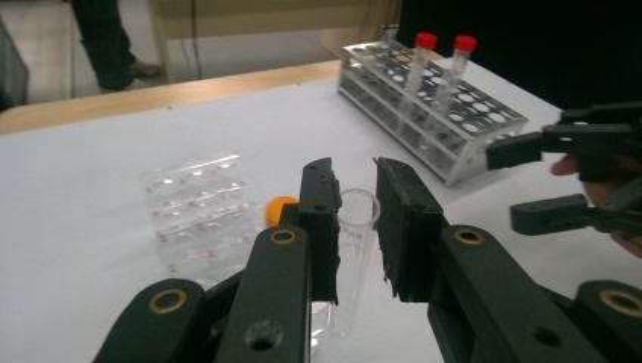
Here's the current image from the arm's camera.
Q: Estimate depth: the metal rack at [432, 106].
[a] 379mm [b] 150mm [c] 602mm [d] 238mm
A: [a] 379mm
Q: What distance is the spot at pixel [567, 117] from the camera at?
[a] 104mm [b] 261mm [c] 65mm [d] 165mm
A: [b] 261mm
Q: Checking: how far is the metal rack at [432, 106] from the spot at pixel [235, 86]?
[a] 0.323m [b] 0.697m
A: [a] 0.323m
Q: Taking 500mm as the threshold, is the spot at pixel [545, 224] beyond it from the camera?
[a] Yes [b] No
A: [b] No
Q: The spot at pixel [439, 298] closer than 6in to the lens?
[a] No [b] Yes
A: [b] Yes
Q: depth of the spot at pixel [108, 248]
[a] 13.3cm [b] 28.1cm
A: [b] 28.1cm
